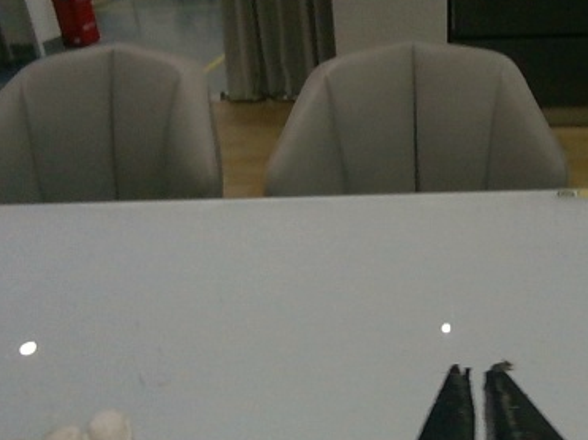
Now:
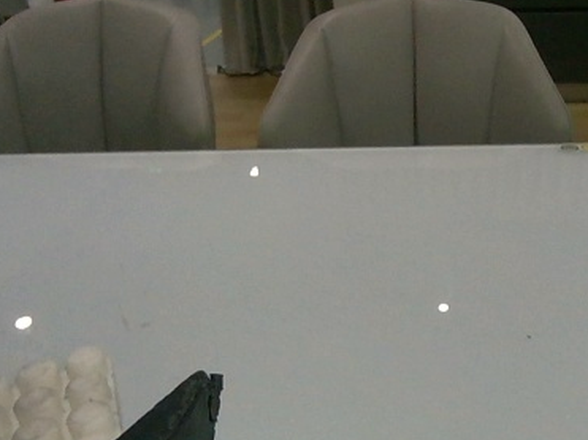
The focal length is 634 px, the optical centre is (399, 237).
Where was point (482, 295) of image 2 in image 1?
[481, 350]
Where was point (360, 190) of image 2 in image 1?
[363, 240]
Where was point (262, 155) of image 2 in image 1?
[268, 204]
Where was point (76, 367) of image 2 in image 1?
[98, 432]
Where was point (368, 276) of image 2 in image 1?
[372, 331]
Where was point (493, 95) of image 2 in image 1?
[491, 141]
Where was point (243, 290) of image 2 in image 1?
[253, 346]
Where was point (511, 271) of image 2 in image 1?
[508, 325]
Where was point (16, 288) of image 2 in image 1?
[38, 347]
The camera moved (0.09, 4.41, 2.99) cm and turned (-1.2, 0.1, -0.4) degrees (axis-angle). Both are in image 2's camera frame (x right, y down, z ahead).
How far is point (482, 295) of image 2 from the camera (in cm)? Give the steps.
In image 1: (481, 350)
Lens distortion: small
Without the rotation = (481, 350) rotated by (1.2, -0.1, 0.4) degrees = (479, 337)
Shift in y = 337 − 295 = 42 px
Pixels from centre = 337 − 237 = 100 px
Depth = (focal length × move down − pixels from centre × move ahead) ÷ shift = (634 × 4.41 − 100 × 2.99) ÷ 42 = (2795.94 − 299) ÷ 42 = 2496.94 ÷ 42 = 59.5 cm
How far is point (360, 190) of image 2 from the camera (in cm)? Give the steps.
In image 1: (363, 240)
Lens distortion: small
Without the rotation = (363, 240) rotated by (1.2, -0.1, 0.4) degrees = (362, 226)
Shift in y = 226 − 190 = 36 px
Pixels from centre = 226 − 237 = -11 px
Depth = (focal length × move down − pixels from centre × move ahead) ÷ shift = (634 × 4.41 − (-11) × 2.99) ÷ 36 = (2795.94 − (-32.89)) ÷ 36 = 2828.83 ÷ 36 = 78.6 cm
